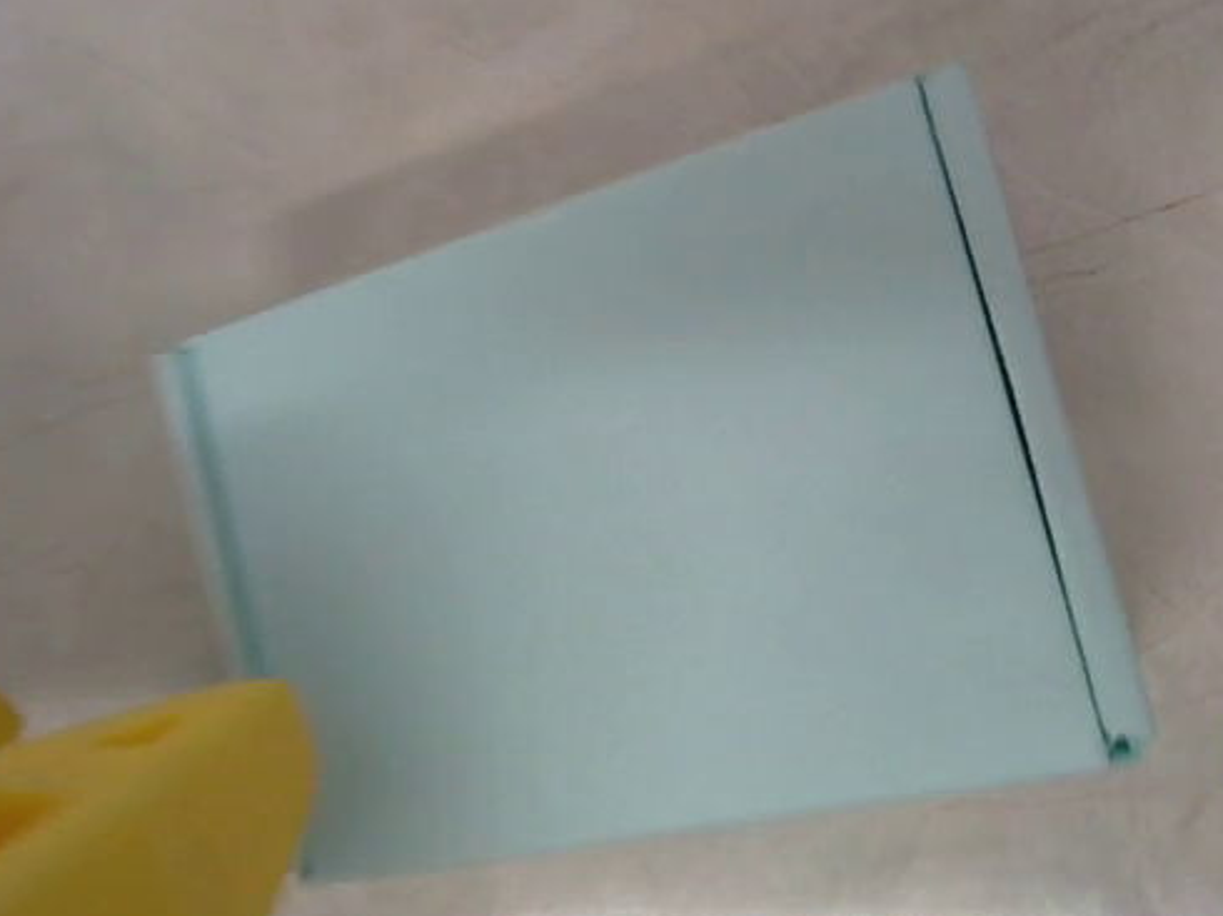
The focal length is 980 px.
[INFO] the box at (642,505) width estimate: 10.0cm
